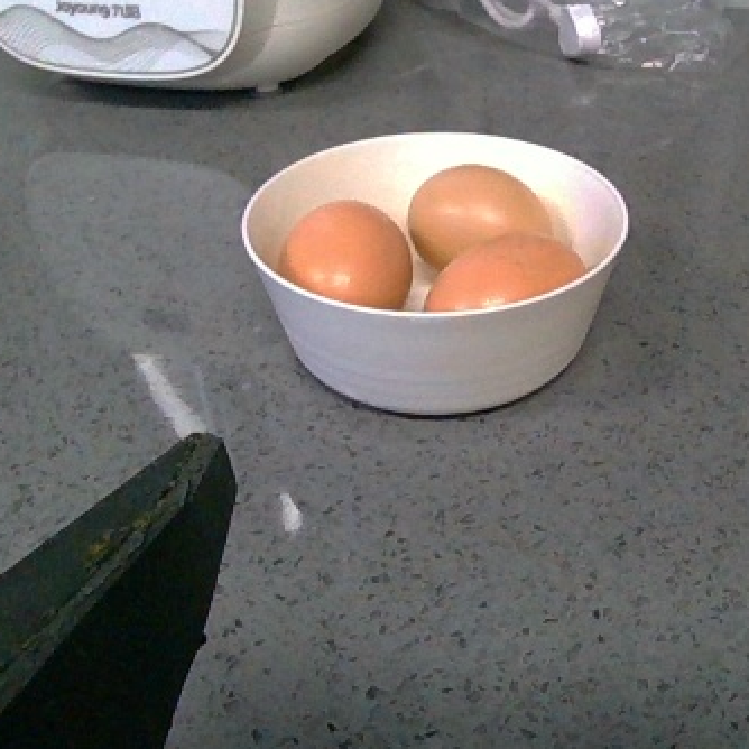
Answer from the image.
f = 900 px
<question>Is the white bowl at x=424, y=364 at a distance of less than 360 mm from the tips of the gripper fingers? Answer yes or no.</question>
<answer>Yes.</answer>
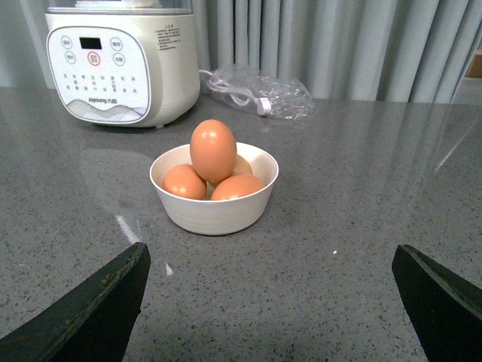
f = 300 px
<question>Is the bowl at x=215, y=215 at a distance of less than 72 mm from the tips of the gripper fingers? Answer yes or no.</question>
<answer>No.</answer>
